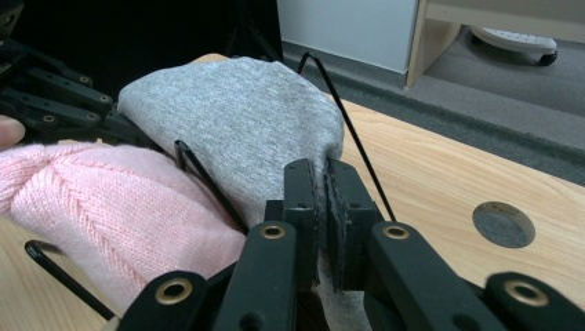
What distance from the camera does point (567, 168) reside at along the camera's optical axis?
981mm

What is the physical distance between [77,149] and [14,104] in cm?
9.3

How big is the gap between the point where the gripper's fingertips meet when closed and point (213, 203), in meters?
0.044

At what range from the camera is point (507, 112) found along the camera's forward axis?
118.8 cm

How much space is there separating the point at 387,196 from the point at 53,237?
0.274m

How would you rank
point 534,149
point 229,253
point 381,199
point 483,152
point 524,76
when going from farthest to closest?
point 524,76
point 534,149
point 483,152
point 381,199
point 229,253

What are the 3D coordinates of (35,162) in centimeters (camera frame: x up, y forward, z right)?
(0.1, 10.3, -8.9)

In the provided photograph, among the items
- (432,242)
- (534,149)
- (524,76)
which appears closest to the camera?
(432,242)

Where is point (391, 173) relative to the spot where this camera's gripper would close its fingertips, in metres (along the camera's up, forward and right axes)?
(0.001, 0.217, 0.101)

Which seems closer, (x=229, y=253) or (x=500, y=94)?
(x=229, y=253)

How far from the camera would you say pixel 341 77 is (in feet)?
5.006

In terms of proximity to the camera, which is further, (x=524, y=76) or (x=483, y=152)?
(x=524, y=76)

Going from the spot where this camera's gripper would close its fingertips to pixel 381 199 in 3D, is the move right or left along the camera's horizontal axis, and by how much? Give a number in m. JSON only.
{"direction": "right", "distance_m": 0.083}

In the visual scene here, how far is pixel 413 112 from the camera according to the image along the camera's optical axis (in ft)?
4.167

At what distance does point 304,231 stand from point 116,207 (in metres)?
0.065

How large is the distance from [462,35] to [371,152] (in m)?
1.689

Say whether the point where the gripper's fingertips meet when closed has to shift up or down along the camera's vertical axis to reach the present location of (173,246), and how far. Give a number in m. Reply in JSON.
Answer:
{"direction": "down", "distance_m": 0.020}

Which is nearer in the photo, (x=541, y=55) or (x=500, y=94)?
(x=500, y=94)

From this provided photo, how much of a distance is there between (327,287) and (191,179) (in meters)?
0.071

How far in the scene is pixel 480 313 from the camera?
4.8 centimetres

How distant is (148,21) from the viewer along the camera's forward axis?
1.266m

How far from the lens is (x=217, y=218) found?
11.7 cm

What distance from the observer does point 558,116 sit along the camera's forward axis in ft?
3.727

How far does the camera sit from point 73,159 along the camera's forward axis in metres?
0.108

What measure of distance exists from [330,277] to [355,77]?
1.529 metres

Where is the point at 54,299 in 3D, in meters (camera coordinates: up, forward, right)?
(-0.125, 0.277, -0.221)

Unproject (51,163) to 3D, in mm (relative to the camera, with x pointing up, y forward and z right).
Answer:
(1, 105, -85)
